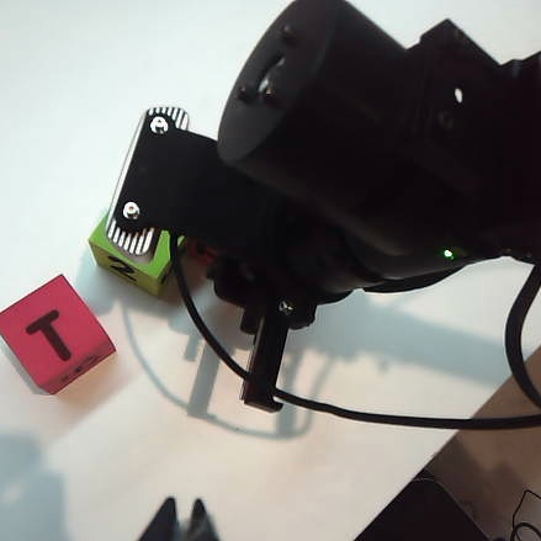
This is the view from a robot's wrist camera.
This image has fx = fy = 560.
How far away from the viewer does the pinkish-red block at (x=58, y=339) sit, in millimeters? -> about 336 mm
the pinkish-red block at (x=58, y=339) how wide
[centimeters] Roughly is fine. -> about 5 cm
